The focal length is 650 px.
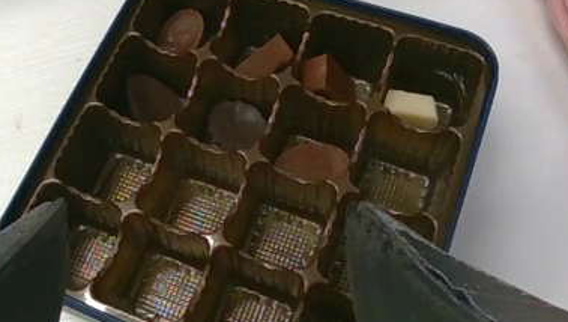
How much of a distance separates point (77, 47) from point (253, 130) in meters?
0.130

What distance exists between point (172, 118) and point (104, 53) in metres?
0.050

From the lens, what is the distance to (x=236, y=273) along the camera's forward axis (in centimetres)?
30.6

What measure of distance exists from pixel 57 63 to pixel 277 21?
0.446 ft

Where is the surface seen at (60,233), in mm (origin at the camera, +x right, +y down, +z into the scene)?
(-47, 15, 134)

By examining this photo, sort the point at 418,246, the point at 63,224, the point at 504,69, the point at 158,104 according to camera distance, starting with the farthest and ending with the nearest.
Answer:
the point at 504,69 > the point at 158,104 > the point at 63,224 > the point at 418,246

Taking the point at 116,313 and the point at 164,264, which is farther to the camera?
the point at 164,264

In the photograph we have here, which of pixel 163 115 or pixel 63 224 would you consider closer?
pixel 63 224

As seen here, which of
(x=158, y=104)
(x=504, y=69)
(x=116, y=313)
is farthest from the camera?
(x=504, y=69)

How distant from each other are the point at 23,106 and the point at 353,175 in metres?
0.195

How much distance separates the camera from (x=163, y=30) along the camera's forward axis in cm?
35.3

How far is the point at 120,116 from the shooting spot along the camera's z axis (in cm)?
31.0

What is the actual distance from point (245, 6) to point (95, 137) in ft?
0.338

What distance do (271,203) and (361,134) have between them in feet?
0.191

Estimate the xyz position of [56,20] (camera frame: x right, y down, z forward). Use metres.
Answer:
(-0.141, -0.087, 0.387)

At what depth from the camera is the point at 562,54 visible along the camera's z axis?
376mm

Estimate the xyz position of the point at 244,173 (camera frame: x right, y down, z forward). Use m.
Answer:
(-0.019, 0.006, 0.294)

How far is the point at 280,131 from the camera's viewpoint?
32.1 cm

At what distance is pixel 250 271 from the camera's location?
0.979 ft

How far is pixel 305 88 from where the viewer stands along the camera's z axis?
0.313 m

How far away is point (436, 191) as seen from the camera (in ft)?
1.049

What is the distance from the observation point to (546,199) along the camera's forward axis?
1.120 ft
